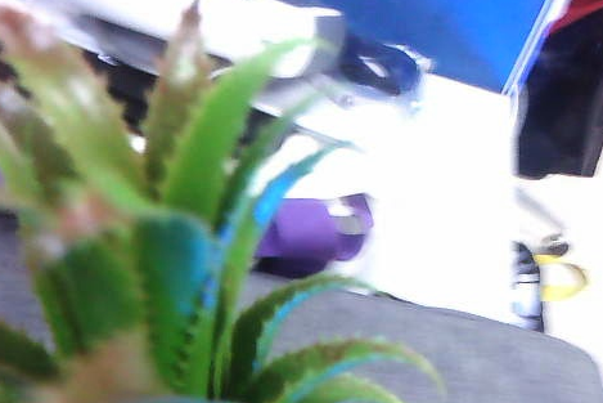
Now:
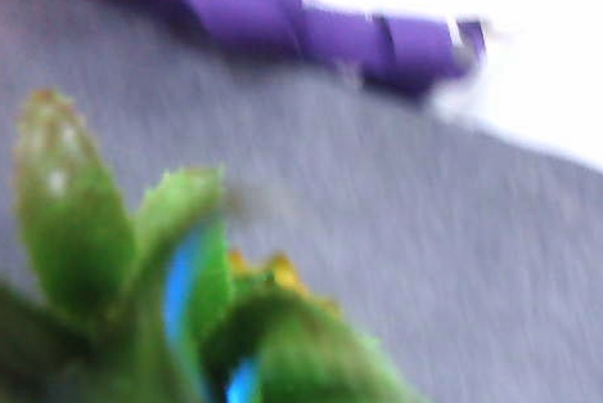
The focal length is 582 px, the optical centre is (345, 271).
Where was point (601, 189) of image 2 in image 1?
[495, 338]
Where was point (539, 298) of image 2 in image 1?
out of view
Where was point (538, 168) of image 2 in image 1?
[434, 325]
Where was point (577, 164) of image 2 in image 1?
[471, 317]
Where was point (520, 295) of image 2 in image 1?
out of view
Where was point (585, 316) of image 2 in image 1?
out of view
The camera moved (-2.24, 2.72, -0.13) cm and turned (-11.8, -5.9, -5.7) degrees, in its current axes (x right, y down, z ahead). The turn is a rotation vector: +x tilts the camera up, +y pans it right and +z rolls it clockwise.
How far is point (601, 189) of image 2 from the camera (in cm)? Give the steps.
Same point in image 1: (495, 338)
Lens distortion: small
Corrected for the turn = (495, 338) rotated by (11.8, 5.9, 5.7) degrees = (558, 236)
Disparity in y = 236 - 189 = 47 px
Pixels from centre = 236 - 271 = -35 px
Depth = (focal length * move down - pixels from centre * move ahead) / disparity = (582 * 2.72 - (-35) * (-0.13)) / 47 = (1583.04 - 4.55) / 47 = 1578.49 / 47 = 33.6 cm
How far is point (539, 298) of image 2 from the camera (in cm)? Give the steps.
Same point in image 1: out of view, so can't triangulate
Estimated depth: about 29.1 cm
